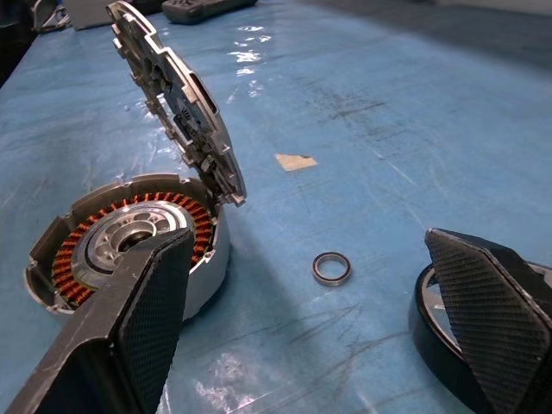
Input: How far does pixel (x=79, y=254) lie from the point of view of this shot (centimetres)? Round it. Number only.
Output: 16
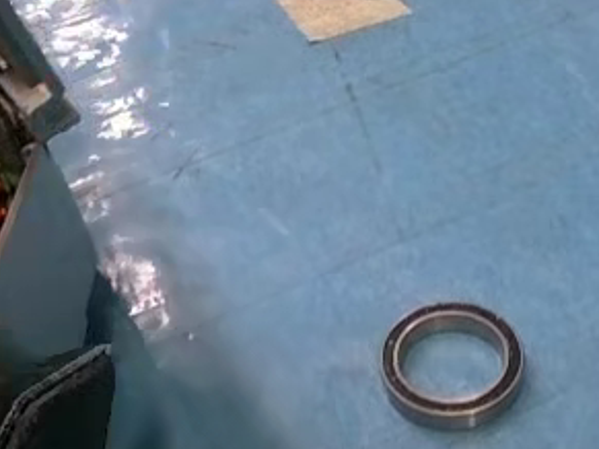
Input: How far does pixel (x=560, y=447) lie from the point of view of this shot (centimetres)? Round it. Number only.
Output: 11
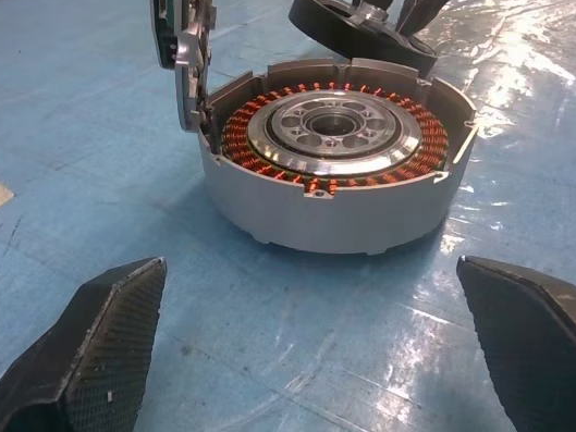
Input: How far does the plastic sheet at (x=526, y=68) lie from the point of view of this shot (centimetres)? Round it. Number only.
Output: 26
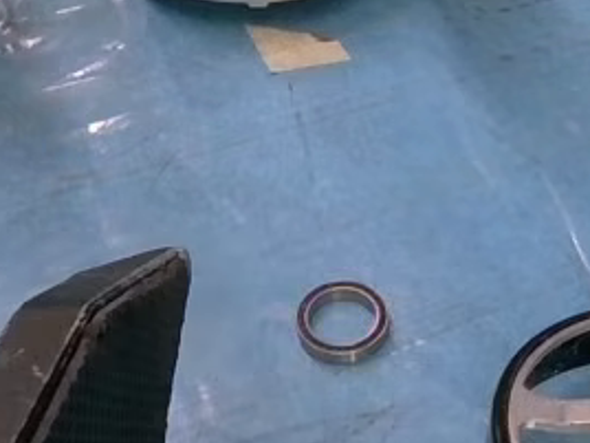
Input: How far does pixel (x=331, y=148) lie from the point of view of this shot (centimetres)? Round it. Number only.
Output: 24
